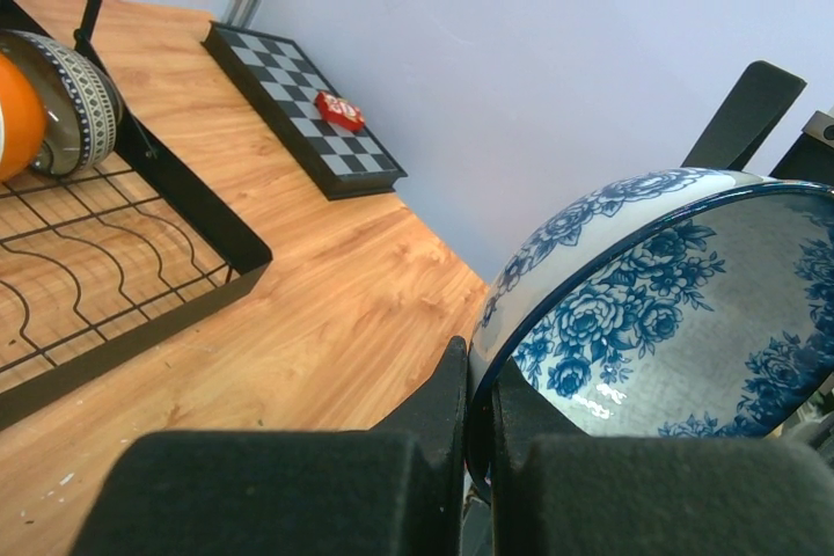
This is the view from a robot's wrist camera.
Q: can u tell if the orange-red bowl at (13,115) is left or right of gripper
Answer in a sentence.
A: Pretty sure it's left.
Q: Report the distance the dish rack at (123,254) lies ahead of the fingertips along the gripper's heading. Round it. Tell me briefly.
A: Estimated 21 centimeters.
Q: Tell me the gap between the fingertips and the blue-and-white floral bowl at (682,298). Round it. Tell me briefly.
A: Something like 6 centimeters.
